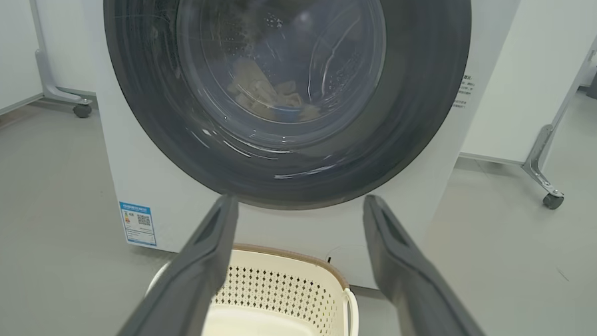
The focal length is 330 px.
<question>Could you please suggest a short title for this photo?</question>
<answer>Gripper facing a front-loading washer</answer>
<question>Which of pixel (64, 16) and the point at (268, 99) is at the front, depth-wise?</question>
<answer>The point at (268, 99) is in front.</answer>
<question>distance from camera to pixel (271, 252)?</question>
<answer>It's roughly 58.4 centimeters from the lens.</answer>
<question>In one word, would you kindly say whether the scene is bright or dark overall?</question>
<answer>Bright</answer>
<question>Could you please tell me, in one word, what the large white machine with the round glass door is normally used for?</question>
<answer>Laundry</answer>
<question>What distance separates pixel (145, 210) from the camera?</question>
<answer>Its depth is about 65.3 centimeters.</answer>
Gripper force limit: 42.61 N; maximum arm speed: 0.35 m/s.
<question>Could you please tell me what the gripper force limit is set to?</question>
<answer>The gripper force limit is set to 42.61 N.</answer>
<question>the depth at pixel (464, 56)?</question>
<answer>Pixel (464, 56) sits about 37.3 centimeters away.</answer>
